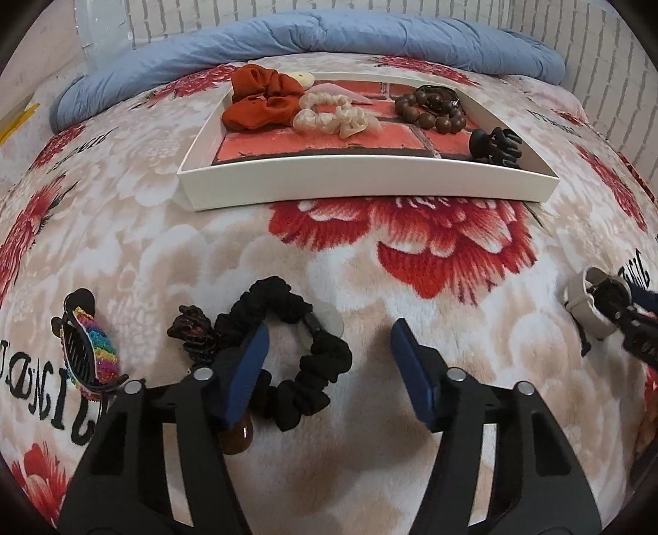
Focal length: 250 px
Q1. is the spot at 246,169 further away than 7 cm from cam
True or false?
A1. true

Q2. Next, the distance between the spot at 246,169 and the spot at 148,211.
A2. Roughly 10.1 cm.

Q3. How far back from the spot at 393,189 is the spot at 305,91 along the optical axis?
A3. About 8.8 cm.

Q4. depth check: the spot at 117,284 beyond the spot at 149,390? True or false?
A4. true

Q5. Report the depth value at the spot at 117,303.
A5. The camera is 12.2 cm from the spot at 117,303.

